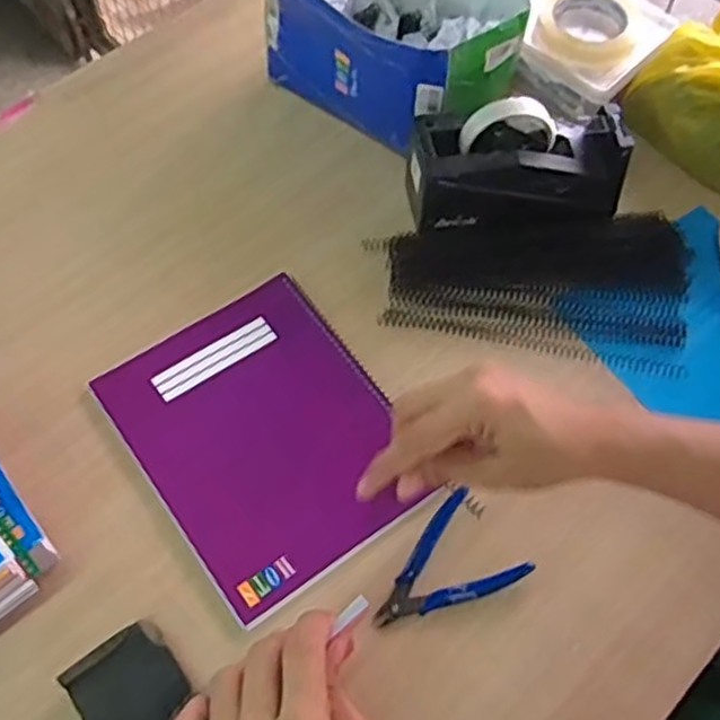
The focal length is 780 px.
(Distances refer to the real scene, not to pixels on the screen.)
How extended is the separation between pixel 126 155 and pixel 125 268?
14.3 cm

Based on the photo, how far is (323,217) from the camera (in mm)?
851

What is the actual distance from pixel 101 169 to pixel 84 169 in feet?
0.057

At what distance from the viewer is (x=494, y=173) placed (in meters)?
0.750

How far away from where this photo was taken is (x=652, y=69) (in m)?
0.860

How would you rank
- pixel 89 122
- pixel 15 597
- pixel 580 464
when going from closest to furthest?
pixel 580 464 → pixel 15 597 → pixel 89 122

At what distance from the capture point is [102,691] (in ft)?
1.858

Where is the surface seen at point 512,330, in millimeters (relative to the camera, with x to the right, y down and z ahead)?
(150, -28, 756)

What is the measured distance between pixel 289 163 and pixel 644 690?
0.635 metres

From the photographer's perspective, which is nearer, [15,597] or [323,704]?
[323,704]

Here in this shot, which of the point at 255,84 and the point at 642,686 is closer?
the point at 642,686

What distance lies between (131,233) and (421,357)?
0.346 m

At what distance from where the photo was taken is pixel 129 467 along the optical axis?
68.3cm

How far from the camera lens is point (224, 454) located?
0.685 metres

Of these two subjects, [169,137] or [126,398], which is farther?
[169,137]

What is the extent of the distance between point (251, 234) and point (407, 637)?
0.454 metres

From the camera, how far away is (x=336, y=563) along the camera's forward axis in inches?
24.97

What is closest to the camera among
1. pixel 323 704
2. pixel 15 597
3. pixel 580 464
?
pixel 323 704

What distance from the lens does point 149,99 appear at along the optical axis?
91.1 cm

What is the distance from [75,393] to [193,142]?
0.326 metres

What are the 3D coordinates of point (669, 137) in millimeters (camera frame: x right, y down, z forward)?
(341, -244, 852)

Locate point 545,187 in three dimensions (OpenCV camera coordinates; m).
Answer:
(0.187, -0.172, 0.782)

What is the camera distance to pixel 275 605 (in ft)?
2.034
